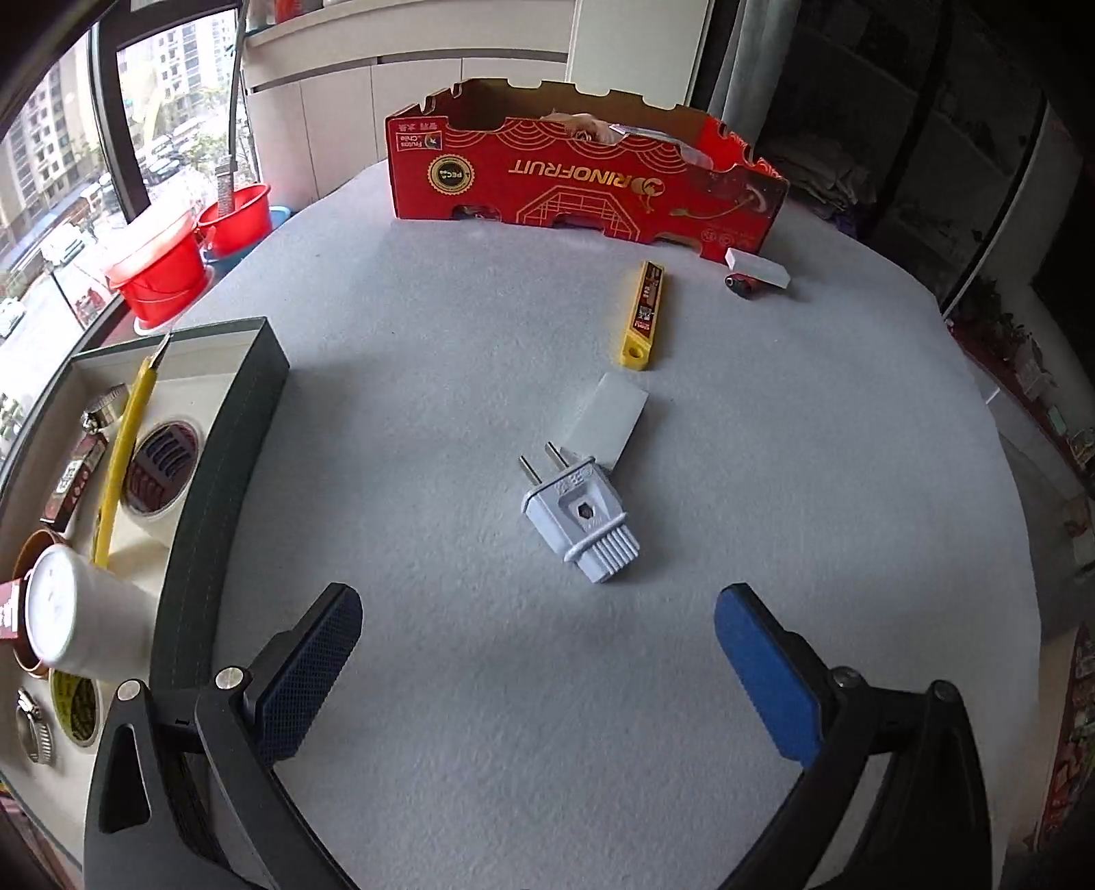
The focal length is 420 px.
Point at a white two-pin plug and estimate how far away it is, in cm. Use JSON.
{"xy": [575, 511], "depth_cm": 14.9}
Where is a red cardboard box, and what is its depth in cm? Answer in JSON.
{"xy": [480, 153], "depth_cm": 22.8}
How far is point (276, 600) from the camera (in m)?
0.134
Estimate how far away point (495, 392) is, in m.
0.193
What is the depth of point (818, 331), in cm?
25.6
